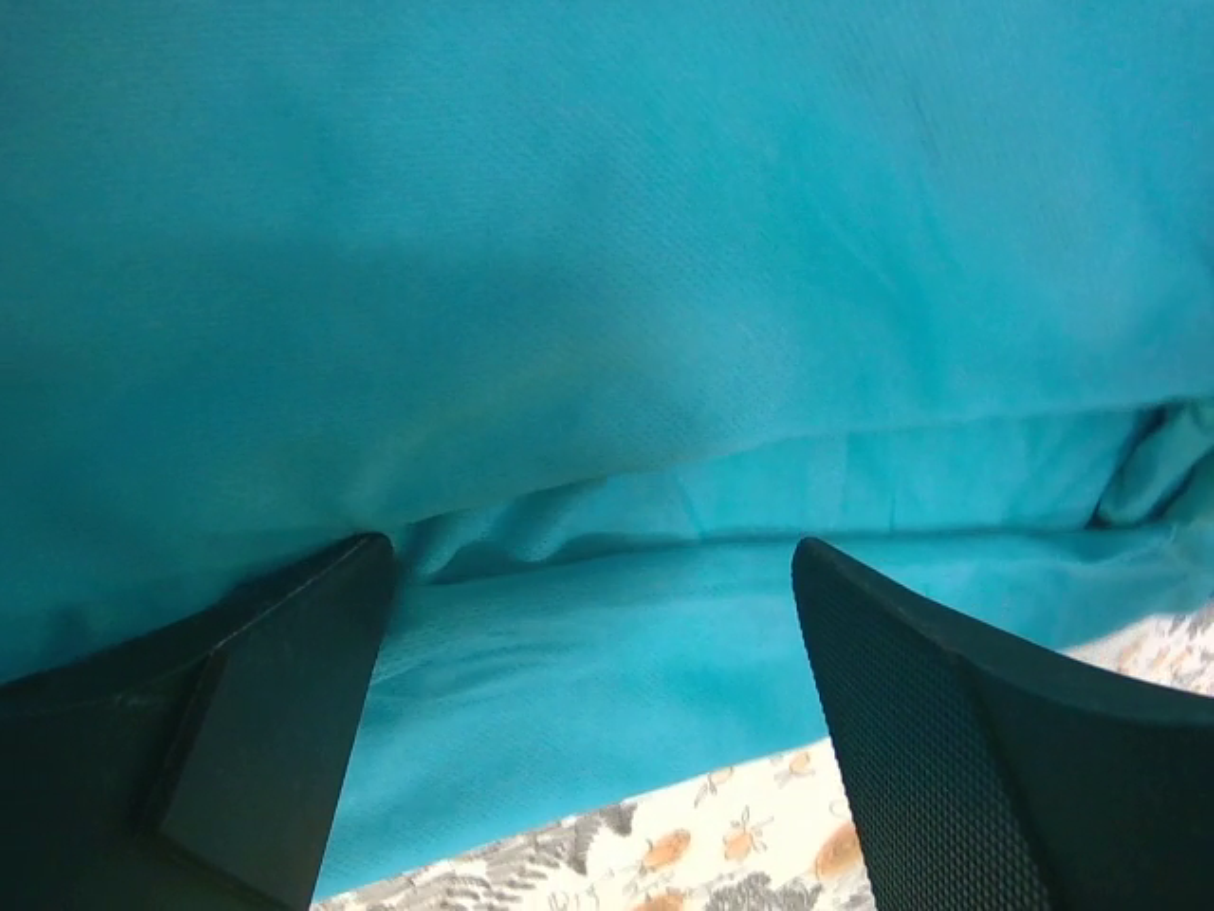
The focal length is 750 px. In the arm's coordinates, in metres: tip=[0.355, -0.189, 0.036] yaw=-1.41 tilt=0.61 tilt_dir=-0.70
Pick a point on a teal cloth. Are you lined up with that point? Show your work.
Teal cloth: pixel (600, 302)
Spot straight below the gripper: (546, 508)
Error right in the image ≈ 0.012 m
Error up in the image ≈ 0.045 m
Image right, in the arm's axes = (cos(yaw), sin(yaw)) = (cos(-1.41), sin(-1.41)) = (0.160, -0.987)
Image up, in the arm's axes = (-sin(yaw), cos(yaw)) = (0.987, 0.160)
Move = error right * image right + error up * image up = 0.012 * (0.160, -0.987) + 0.045 * (0.987, 0.160) = (0.046, -0.005) m
New position = tip + move = (0.355, -0.189) + (0.046, -0.005) = (0.401, -0.194) m
Length of the move = sqrt(0.046^2 + (-0.005)^2) = 0.046 m
Lined up (within 0.02 m)? 0.046 >= 0.02, so no
